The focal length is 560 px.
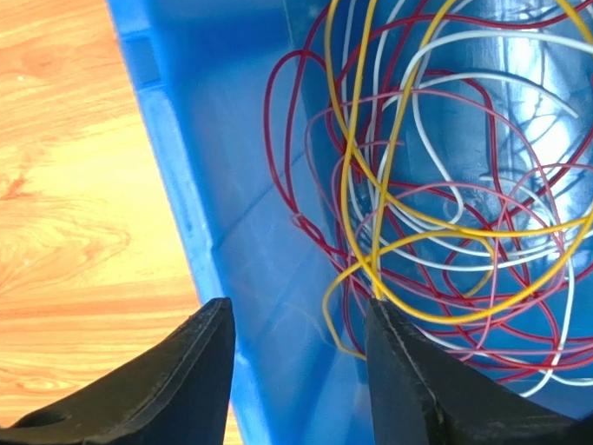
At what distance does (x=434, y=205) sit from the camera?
24.7 cm

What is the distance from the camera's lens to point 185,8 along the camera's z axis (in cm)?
15.0

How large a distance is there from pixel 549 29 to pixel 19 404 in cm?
38.5

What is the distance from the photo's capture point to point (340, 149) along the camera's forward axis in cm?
24.3

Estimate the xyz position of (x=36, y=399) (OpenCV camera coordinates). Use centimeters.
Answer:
(-17.6, 11.9, 37.3)

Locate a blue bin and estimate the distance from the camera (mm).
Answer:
(181, 169), 151 mm

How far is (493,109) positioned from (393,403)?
0.166 metres

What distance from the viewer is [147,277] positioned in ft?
1.016

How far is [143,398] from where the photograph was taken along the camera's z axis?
0.261 ft

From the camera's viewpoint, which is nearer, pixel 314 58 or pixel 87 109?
pixel 314 58

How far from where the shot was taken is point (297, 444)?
0.662ft

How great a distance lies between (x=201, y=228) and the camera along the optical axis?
0.512 feet

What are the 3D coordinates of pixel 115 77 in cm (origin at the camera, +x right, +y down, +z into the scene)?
(-8.7, -6.9, 27.0)

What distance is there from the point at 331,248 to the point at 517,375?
0.102 m

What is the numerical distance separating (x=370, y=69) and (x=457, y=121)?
0.137ft

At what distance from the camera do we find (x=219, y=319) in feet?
0.402

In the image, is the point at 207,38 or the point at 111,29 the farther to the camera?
the point at 111,29

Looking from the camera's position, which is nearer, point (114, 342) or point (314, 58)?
point (314, 58)
